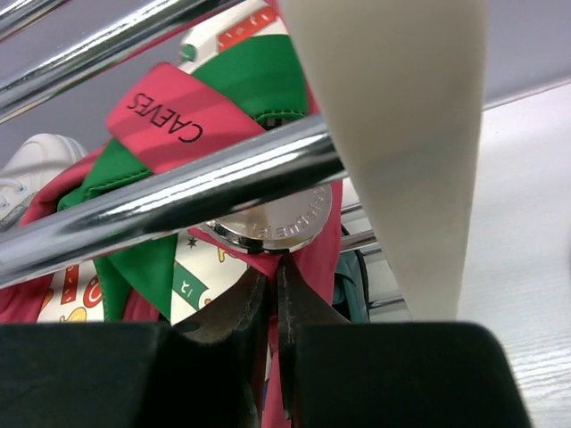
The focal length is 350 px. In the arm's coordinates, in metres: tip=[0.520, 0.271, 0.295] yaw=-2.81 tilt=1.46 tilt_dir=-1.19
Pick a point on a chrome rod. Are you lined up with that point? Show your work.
Chrome rod: pixel (163, 18)
Where the gripper would land if lowered straight down: (386, 364)
Error right in the image ~ 0.012 m, ignoring height (the point only appears left of the landing spot because of the viewpoint)
Error up in the image ~ 0.025 m
Image right, in the arm's axes = (cos(yaw), sin(yaw)) = (cos(-2.81), sin(-2.81)) = (-0.946, -0.326)
Image up, in the arm's axes = (-sin(yaw), cos(yaw)) = (0.326, -0.946)
Move = error right * image right + error up * image up = 0.012 * (-0.946, -0.326) + 0.025 * (0.326, -0.946) = (-0.003, -0.028) m
Goal = tip + move = (0.520, 0.271) + (-0.003, -0.028) = (0.517, 0.243) m
Distance to move = sqrt((-0.003)**2 + (-0.028)**2) = 0.028 m
Lined up (within 0.02 m)? 0.028 >= 0.02, so no
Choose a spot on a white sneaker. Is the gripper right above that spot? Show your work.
White sneaker: pixel (42, 158)
Where the gripper would land if lowered straight down: (386, 364)
Error right in the image ~ -0.239 m
Error up in the image ~ 0.151 m
Image right, in the arm's axes = (cos(yaw), sin(yaw)) = (cos(-2.81), sin(-2.81)) = (-0.946, -0.326)
Image up, in the arm's axes = (-sin(yaw), cos(yaw)) = (0.326, -0.946)
Move = error right * image right + error up * image up = -0.239 * (-0.946, -0.326) + 0.151 * (0.326, -0.946) = (0.275, -0.065) m
Goal = tip + move = (0.520, 0.271) + (0.275, -0.065) = (0.795, 0.206) m
Distance to move = sqrt(0.275**2 + (-0.065)**2) = 0.283 m
Lined up (within 0.02 m)? 0.283 >= 0.02, so no
